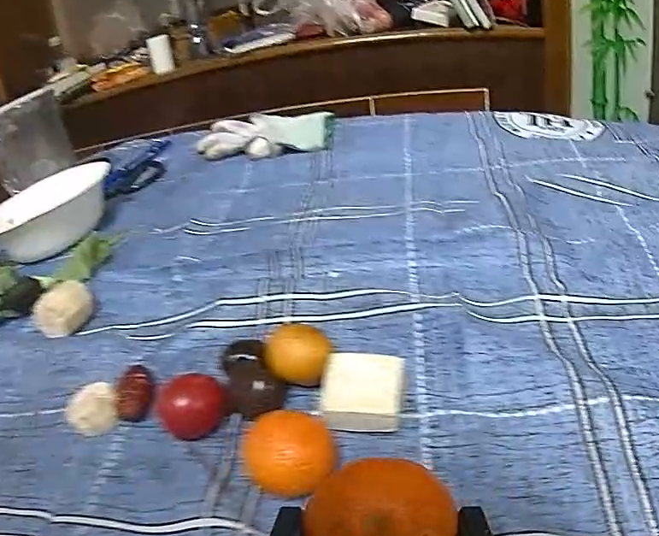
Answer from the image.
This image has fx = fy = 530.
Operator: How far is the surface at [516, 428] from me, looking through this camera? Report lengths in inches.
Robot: 7.8in.
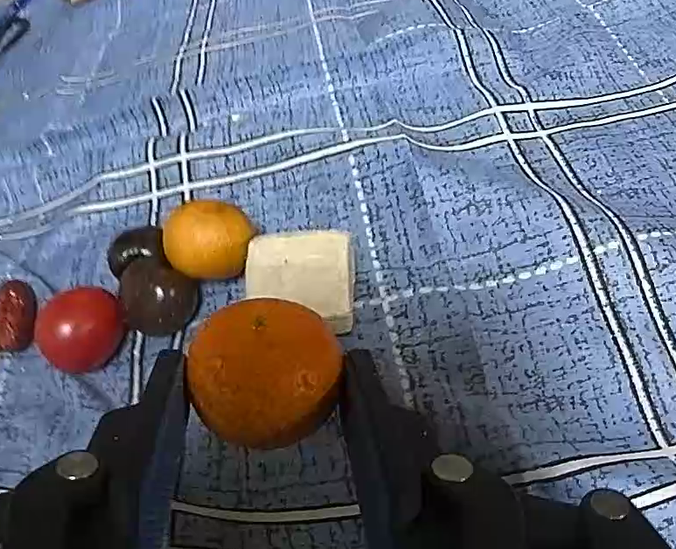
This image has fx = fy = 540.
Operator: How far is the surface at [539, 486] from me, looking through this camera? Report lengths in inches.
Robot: 4.9in.
